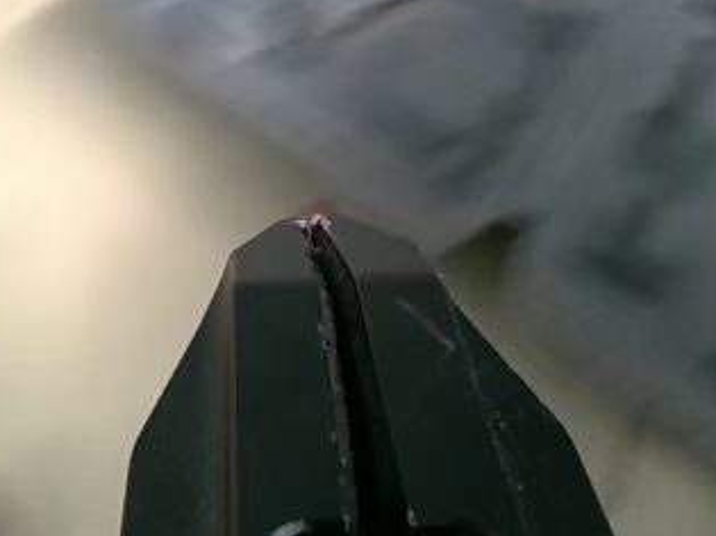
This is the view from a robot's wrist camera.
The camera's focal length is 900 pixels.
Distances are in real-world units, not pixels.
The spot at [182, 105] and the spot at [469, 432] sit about 0.162 m from each other.
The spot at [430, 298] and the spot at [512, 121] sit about 0.173 m from each other.
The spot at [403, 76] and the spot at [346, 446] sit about 0.191 m from each other.
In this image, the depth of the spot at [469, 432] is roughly 0.066 m.
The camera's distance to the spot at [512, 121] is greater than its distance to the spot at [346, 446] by 0.176 m.
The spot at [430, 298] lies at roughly 0.075 m from the camera.
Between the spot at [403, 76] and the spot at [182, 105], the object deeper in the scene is the spot at [403, 76].
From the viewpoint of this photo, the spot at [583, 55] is 0.266 m away.
